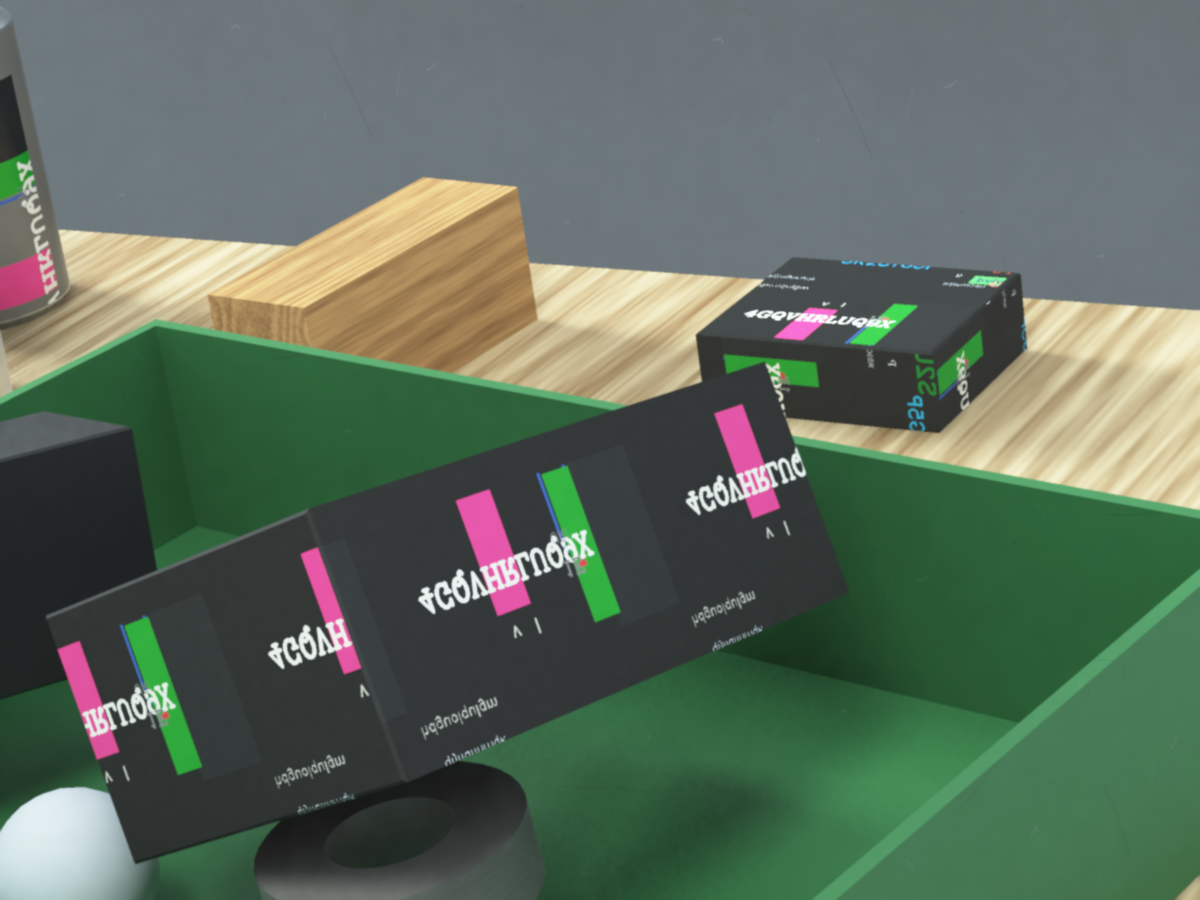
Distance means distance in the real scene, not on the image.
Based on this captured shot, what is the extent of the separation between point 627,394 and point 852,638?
0.823 ft

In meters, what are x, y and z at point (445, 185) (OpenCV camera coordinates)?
(-0.058, -0.099, 1.169)

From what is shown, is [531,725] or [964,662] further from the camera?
[964,662]

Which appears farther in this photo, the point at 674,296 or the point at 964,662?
the point at 674,296

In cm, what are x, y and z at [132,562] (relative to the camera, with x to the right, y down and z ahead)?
(-12.9, 3.1, 85.8)

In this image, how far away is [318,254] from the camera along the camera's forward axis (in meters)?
1.116

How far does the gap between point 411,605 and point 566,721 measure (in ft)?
0.640

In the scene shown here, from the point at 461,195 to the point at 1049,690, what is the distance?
1.323 feet

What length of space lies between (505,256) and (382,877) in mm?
471

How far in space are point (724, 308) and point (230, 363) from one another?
23.9 centimetres

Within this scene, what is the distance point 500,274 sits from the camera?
1.154 m

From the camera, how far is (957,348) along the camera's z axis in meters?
1.033

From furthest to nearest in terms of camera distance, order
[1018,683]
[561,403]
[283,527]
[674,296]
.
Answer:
[674,296] > [561,403] > [1018,683] > [283,527]

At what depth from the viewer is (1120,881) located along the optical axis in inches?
28.76

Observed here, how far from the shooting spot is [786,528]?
78.1 cm

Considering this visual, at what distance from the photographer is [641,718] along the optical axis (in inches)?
34.19

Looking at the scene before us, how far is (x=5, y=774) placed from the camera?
2.919 feet

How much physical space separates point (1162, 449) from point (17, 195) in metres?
0.485

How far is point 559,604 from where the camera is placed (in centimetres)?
71.7

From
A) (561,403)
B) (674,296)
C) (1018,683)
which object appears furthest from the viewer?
(674,296)

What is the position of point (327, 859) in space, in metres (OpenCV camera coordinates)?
(-0.064, 0.096, 0.730)

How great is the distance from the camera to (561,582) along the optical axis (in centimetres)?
72.0
